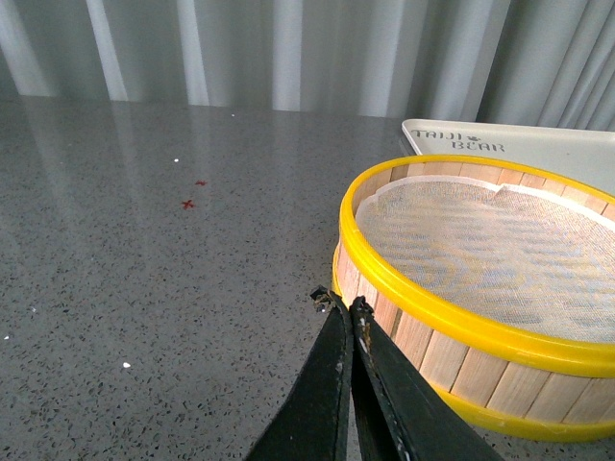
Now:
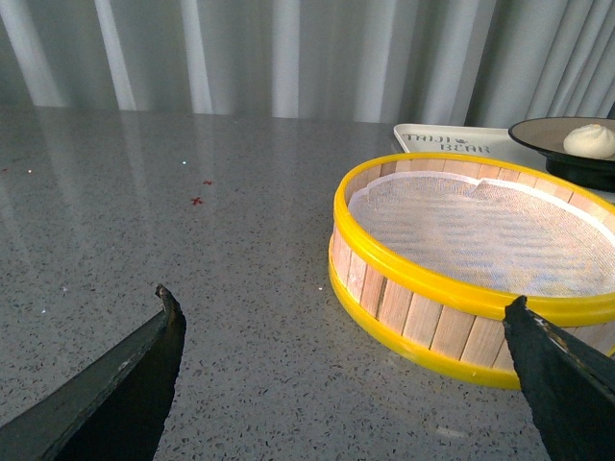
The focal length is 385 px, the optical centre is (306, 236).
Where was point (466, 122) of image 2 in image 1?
[478, 117]
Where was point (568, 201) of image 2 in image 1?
[601, 212]
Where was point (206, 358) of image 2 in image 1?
[190, 399]
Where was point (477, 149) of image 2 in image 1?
[490, 147]
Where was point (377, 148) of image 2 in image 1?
[384, 145]
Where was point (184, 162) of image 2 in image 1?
[176, 160]
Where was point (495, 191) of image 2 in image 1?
[516, 198]
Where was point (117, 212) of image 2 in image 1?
[100, 217]
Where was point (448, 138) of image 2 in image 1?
[459, 135]
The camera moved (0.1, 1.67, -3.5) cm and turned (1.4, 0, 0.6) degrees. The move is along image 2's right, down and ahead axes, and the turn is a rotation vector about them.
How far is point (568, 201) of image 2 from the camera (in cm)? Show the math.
In image 1: (601, 212)
Lens distortion: small
Corrected for the turn = (601, 212) rotated by (-1.4, 0, -0.6) degrees = (600, 218)
Parallax in x = 600 − 568 = 32 px
Pixels from centre = 600 − 306 = 294 px
Depth = (focal length × move right − pixels from centre × move ahead) / parallax = (385 × 0.1 − 294 × (-3.5)) / 32 = (38.5 − (-1029)) / 32 = 1067.5 / 32 = 33.4 cm
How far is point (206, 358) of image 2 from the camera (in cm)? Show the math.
In image 1: (190, 399)
Lens distortion: small
Corrected for the turn = (190, 399) rotated by (-1.4, 0, -0.6) degrees = (191, 411)
Parallax in y = 411 − 358 = 53 px
Pixels from centre = 411 − 236 = 175 px
Depth = (focal length × move down − pixels from centre × move ahead) / parallax = (385 × 1.67 − 175 × (-3.5)) / 53 = (642.95 − (-612.5)) / 53 = 1255.45 / 53 = 23.7 cm
